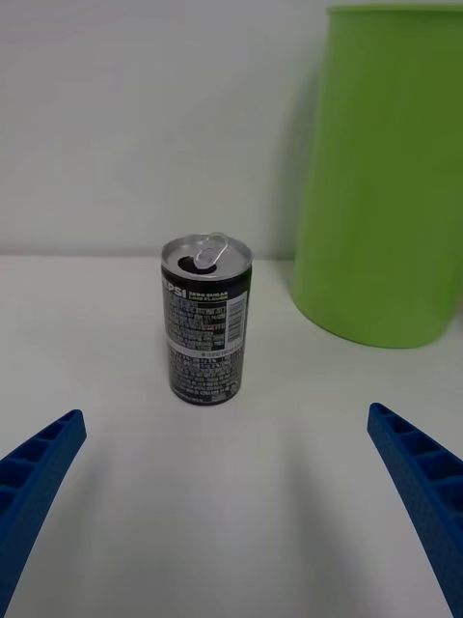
<question>Is the point at x=342, y=389 nearer to the camera than the aluminum can at x=204, y=318, or the other way round?</question>
<answer>Going with the aluminum can at x=204, y=318.</answer>
<question>Is the point at x=308, y=400 nearer to the camera than the point at x=92, y=448, or the other way round?</question>
<answer>Going with the point at x=92, y=448.</answer>
<question>Is the point at x=269, y=553 nearer to the camera than the point at x=84, y=157, or the other way round?</question>
<answer>Going with the point at x=269, y=553.</answer>
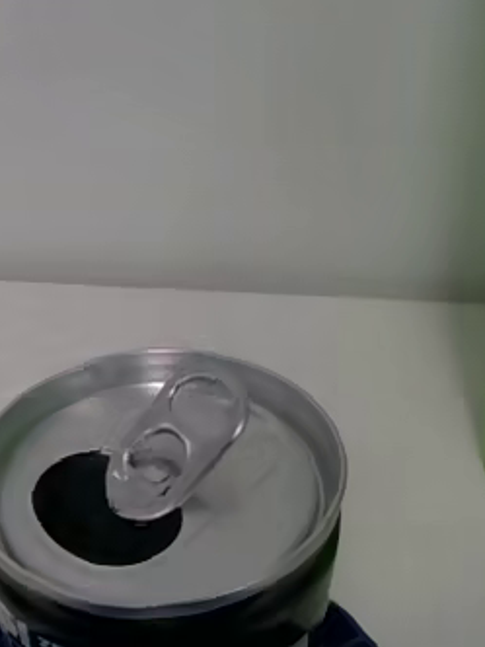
<question>Is the point at x=345, y=320 nearer to the camera than the point at x=78, y=419, or the other way round?</question>
<answer>Going with the point at x=78, y=419.</answer>
<question>Is the can at x=158, y=632 nearer to the camera than the point at x=195, y=266, or the other way round?</question>
<answer>Going with the can at x=158, y=632.</answer>
